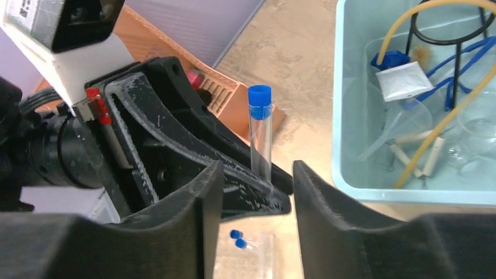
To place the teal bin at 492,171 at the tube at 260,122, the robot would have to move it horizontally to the left in the image.
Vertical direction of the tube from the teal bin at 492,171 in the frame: up
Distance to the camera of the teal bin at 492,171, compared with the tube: farther.
